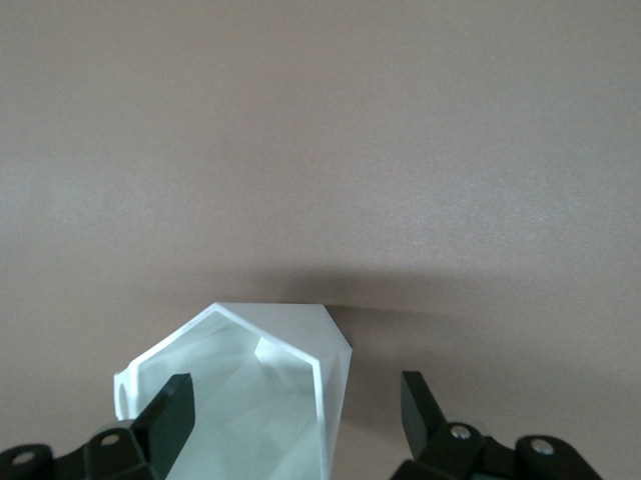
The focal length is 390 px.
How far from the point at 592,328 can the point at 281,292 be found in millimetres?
179

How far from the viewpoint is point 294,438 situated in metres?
0.201

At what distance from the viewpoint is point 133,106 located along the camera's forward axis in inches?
10.92

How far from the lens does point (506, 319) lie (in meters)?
0.220

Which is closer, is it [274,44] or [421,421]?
[421,421]

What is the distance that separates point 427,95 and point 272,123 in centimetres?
9.9

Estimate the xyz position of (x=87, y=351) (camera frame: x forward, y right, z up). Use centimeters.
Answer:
(28.0, -17.1, -8.0)

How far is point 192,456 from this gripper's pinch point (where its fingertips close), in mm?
58

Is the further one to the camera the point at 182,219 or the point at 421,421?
the point at 182,219

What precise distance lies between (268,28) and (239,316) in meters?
0.200

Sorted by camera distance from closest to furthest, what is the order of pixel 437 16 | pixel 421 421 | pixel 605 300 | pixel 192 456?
pixel 421 421
pixel 192 456
pixel 605 300
pixel 437 16

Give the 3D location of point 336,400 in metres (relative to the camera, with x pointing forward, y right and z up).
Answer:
(0.175, 0.006, -0.072)

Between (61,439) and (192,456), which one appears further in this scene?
(61,439)

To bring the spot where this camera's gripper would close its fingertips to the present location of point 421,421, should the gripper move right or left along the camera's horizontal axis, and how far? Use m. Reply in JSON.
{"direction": "right", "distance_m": 0.041}

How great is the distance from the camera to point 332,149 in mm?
245

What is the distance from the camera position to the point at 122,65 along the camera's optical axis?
28.0 cm

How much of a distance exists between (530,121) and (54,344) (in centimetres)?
35.7

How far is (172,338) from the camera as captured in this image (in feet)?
0.555

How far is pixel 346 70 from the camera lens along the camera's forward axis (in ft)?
0.801

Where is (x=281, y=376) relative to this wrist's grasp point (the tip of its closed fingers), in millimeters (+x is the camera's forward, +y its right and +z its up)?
(78, -15, -25)

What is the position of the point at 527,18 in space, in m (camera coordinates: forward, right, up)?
(0.222, 0.118, 0.129)

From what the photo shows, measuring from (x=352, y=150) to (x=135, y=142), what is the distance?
15.7 centimetres

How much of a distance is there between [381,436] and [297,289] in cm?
10.2

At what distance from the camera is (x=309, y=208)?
24.7 centimetres

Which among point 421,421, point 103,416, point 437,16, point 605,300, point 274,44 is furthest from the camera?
point 103,416

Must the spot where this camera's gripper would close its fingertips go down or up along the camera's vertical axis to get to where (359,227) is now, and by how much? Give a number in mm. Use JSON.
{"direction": "up", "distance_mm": 68}

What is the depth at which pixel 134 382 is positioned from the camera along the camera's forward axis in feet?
0.508
